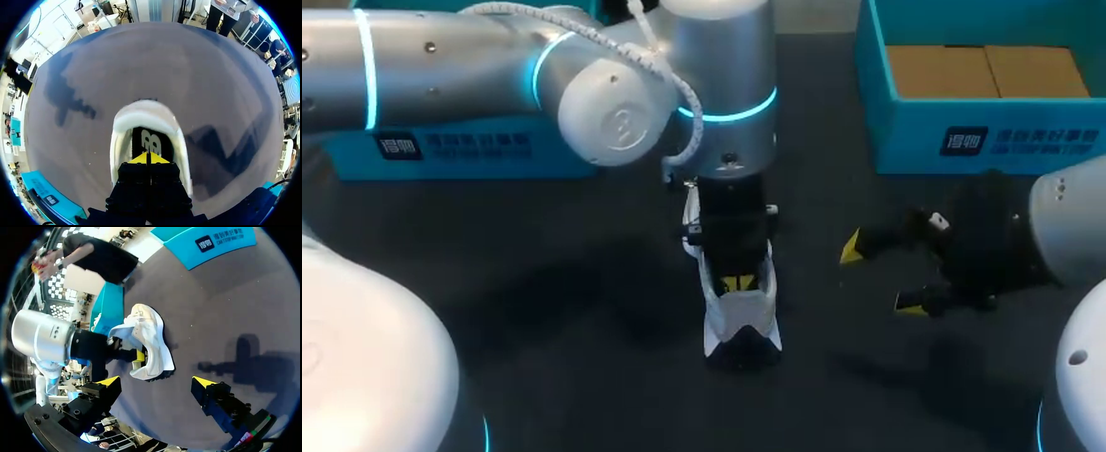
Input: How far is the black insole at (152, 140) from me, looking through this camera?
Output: 11.8 cm
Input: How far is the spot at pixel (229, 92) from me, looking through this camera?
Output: 18.0 cm
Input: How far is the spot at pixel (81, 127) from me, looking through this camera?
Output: 19.0 cm
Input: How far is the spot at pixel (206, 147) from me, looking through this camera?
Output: 16.6 cm
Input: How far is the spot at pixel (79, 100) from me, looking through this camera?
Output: 20.2 cm
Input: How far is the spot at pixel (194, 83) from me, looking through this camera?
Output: 18.9 cm
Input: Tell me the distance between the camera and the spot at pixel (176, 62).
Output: 19.9 cm
